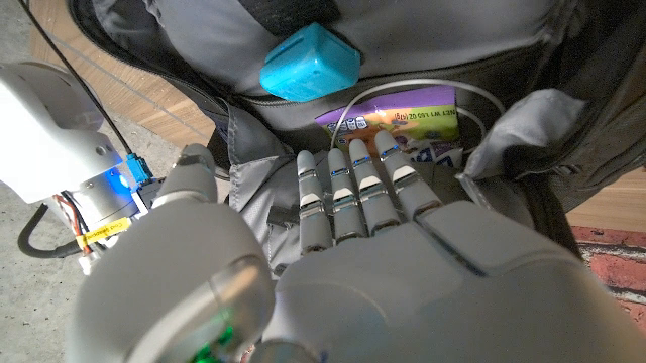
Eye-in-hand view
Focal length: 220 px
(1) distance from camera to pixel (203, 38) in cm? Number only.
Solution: 18.8
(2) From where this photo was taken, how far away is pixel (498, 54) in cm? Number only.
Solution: 14.3
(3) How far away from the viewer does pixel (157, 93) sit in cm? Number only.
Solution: 48.6
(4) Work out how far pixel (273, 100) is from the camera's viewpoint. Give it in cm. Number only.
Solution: 24.7
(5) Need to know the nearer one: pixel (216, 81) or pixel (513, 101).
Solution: pixel (513, 101)
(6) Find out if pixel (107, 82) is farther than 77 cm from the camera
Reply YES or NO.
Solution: NO
